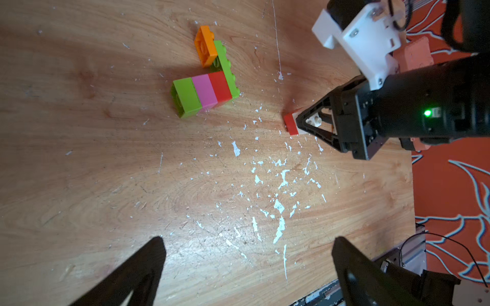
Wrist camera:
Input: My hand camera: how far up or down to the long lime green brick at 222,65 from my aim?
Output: Should be 3.1in up.
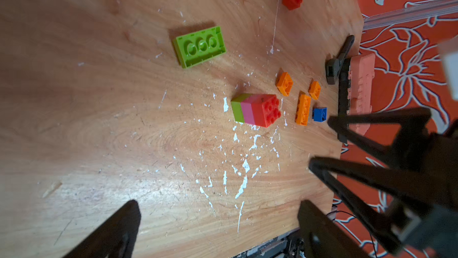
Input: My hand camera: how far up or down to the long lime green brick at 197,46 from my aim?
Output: Should be 2.5in up.
